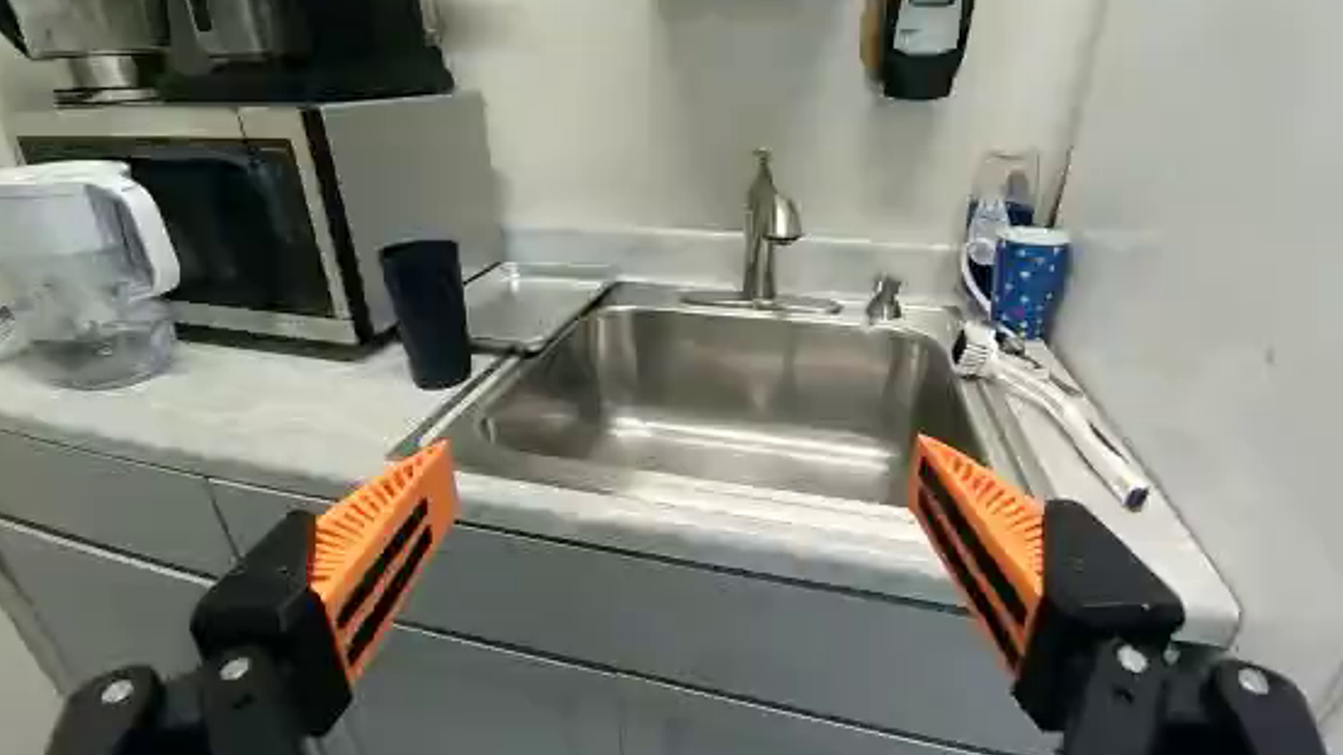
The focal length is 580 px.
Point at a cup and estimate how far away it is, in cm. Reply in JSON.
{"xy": [421, 270], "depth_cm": 64.1}
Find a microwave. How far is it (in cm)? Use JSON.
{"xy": [280, 197], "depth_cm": 69.4}
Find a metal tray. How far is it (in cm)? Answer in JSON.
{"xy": [523, 307], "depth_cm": 95.6}
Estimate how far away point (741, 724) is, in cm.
56.6
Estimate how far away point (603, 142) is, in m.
1.013
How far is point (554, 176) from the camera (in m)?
1.057
